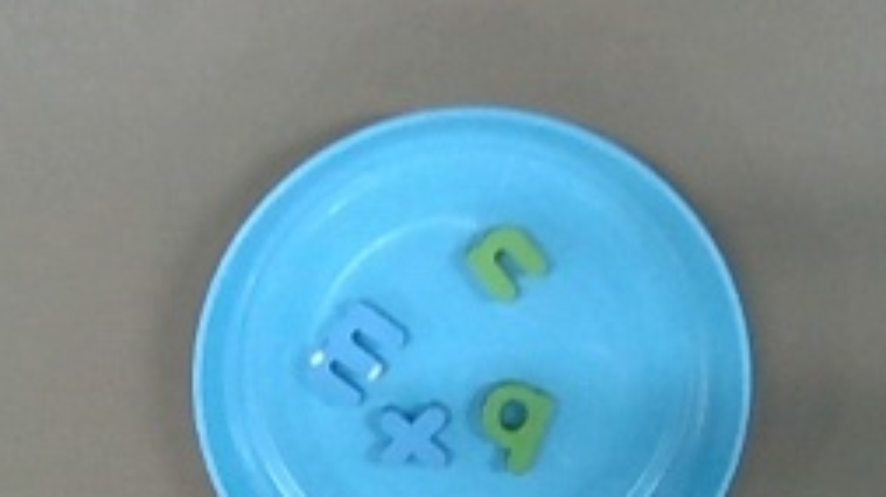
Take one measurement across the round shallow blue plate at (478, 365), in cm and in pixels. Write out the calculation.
True size ~ 19.9 cm
Edge pixels: (194, 379), (751, 379)
Size in pixels = 751 - 194 = 557 px
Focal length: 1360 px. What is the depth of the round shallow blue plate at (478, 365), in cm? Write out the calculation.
Depth = focal length * true size / size in pixels = 1360 * 19.9 / 557 = 48.6 cm
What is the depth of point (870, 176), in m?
0.501
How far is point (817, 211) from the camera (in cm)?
50.2
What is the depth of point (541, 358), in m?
0.506
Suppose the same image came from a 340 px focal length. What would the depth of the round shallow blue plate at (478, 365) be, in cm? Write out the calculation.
Depth = focal length * true size / size in pixels = 340 * 19.9 / 557 = 12.1 cm
